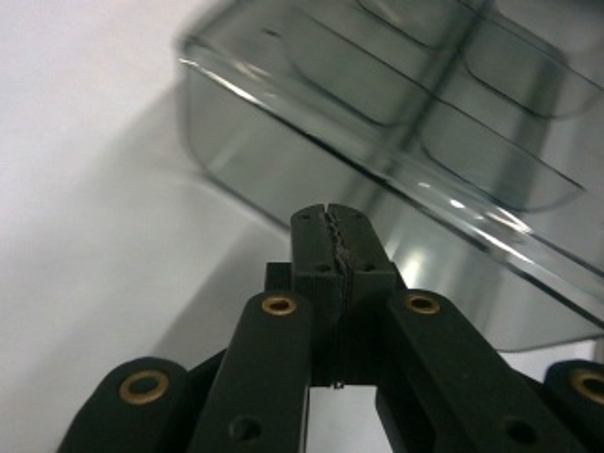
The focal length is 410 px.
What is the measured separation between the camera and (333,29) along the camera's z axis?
184 mm

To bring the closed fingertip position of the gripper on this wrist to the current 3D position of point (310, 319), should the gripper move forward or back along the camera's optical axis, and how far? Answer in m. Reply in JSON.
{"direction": "back", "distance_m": 0.045}

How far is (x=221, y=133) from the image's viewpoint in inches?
4.41

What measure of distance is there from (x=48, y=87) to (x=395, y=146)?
0.419 ft

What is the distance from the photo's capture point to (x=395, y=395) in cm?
7.3

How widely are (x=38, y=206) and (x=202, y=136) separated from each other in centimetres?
5.4

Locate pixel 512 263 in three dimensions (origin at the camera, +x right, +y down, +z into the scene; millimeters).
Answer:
(49, 9, 97)

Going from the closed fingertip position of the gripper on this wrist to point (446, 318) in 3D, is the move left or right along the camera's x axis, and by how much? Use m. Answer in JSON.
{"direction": "right", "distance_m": 0.019}

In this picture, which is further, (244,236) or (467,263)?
(244,236)

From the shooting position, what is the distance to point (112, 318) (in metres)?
0.112

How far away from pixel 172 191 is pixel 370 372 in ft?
0.283

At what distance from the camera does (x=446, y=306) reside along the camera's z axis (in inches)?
2.87

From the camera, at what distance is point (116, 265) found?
0.118 meters

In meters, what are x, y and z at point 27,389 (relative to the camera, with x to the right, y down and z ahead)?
(-0.069, 0.041, 0.100)

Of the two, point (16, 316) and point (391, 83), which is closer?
point (16, 316)

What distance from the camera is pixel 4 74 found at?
136mm

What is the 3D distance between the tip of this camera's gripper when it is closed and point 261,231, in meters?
0.029

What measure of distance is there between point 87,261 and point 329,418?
3.25 inches

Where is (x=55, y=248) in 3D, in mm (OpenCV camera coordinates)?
(-72, 6, 116)

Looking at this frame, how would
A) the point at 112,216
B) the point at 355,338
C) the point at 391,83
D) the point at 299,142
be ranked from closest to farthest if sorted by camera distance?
the point at 355,338 → the point at 299,142 → the point at 112,216 → the point at 391,83

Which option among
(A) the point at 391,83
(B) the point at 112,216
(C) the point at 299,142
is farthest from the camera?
(A) the point at 391,83

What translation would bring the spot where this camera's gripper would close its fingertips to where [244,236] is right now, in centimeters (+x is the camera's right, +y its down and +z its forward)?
(-2.4, -0.4, 1.9)

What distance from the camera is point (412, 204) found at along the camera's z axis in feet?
0.319

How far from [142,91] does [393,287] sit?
0.388 feet

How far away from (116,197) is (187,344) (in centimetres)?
5.2

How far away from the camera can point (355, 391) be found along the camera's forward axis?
12.0 centimetres

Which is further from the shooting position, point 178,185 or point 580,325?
point 178,185
